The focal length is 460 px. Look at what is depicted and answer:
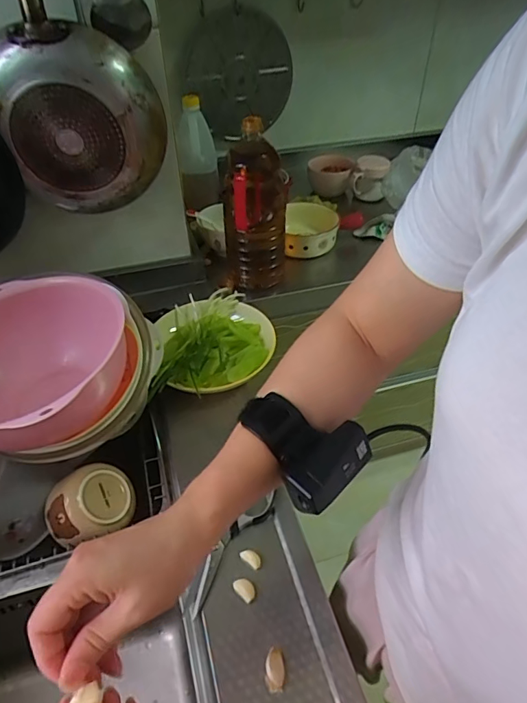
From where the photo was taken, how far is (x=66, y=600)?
0.267 m

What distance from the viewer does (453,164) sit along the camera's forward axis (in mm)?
262

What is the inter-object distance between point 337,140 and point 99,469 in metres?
1.007

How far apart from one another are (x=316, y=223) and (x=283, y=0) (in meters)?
0.432

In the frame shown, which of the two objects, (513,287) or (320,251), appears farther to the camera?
(320,251)

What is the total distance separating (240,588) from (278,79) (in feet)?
3.413

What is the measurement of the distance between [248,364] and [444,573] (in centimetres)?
42.5

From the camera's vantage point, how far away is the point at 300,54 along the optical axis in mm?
1042

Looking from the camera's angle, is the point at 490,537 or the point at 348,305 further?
the point at 348,305

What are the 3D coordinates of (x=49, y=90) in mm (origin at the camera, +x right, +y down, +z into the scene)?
(-260, -317, 561)

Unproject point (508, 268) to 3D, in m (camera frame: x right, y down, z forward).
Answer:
(0.127, -0.043, 0.238)

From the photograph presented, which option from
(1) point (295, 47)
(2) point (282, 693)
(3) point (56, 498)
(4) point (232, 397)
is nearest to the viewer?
(2) point (282, 693)

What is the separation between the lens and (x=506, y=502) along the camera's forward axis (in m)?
0.224

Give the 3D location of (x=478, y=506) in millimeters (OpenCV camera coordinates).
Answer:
(113, 82, 243)

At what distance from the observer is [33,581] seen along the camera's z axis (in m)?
0.513

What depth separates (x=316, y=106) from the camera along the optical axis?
1152 mm

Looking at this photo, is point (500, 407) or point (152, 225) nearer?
point (500, 407)

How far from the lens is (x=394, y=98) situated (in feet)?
4.021

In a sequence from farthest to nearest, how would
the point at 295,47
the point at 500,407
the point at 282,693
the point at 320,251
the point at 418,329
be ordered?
1. the point at 295,47
2. the point at 320,251
3. the point at 282,693
4. the point at 418,329
5. the point at 500,407

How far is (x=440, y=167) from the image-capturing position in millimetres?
274

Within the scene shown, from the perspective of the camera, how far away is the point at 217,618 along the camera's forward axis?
471mm

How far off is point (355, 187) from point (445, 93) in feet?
1.445

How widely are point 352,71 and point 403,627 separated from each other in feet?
3.916
